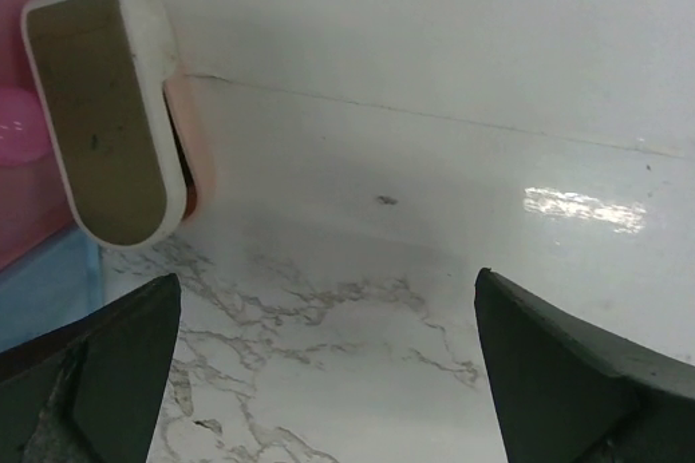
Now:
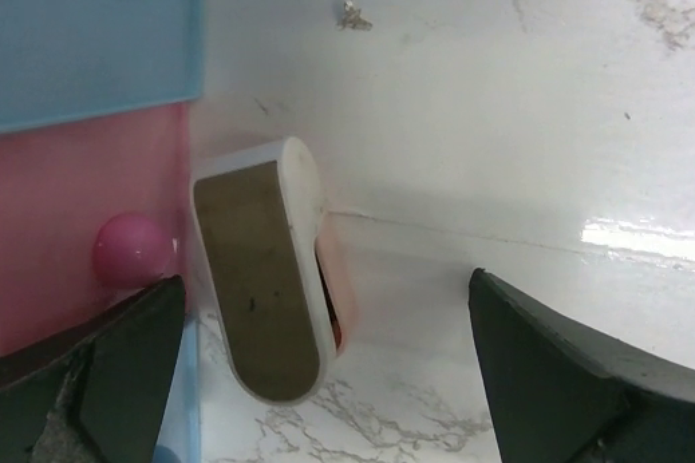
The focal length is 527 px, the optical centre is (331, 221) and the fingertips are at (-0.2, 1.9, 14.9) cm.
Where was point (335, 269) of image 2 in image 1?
[189, 125]
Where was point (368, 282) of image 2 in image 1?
[228, 151]
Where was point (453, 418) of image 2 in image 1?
[311, 290]
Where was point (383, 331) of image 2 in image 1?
[242, 201]
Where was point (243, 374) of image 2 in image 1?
[85, 216]
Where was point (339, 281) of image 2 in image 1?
[194, 140]
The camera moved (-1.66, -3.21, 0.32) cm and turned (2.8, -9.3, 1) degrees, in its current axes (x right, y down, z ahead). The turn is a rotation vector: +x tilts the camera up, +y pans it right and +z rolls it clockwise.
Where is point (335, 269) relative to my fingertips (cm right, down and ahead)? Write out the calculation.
Same point in image 1: (189, 125)
Lens distortion: small
With the camera's turn undone = (189, 125) rotated by (-2.8, 9.3, -1) degrees = (277, 156)
Shift in y = 156 − 269 = -113 px
Pixels from centre = 156 − 221 = -65 px
Depth = (focal length × move down − pixels from centre × move ahead) / shift = (527 × (-3.21) − (-65) × 0.32) / (-113) = (-1691.67 − (-20.8)) / (-113) = -1670.87 / (-113) = 14.8 cm
Right of the camera = (x − centre x) × depth / focal length = (335 − 331) × 14.8 / 527 = 0.1 cm
Down from the camera = (y − centre y) × depth / focal length = (269 − 221) × 14.8 / 527 = 1.3 cm
Offset = (right, down, depth) − fingertips = (0.1, 1.3, 14.8) − (-0.2, 1.9, 14.9) = (0.3, -0.6, -0.1) cm
Between the fingers? yes
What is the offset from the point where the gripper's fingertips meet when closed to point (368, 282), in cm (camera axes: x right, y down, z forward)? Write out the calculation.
Same point in image 1: (228, 151)
Lens distortion: small
With the camera's turn undone = (228, 151) rotated by (-2.8, 9.3, -1) degrees = (314, 179)
Shift in y = 179 − 282 = -103 px
Pixels from centre = 179 − 221 = -42 px
Depth = (focal length × move down − pixels from centre × move ahead) / shift = (527 × (-3.21) − (-42) × 0.32) / (-103) = (-1691.67 − (-13.44)) / (-103) = -1678.23 / (-103) = 16.3 cm
Right of the camera = (x − centre x) × depth / focal length = (368 − 331) × 16.3 / 527 = 1.1 cm
Down from the camera = (y − centre y) × depth / focal length = (282 − 221) × 16.3 / 527 = 1.9 cm
Offset = (right, down, depth) − fingertips = (1.1, 1.9, 16.3) − (-0.2, 1.9, 14.9) = (1.3, 0.0, 1.4) cm
Between the fingers? maybe
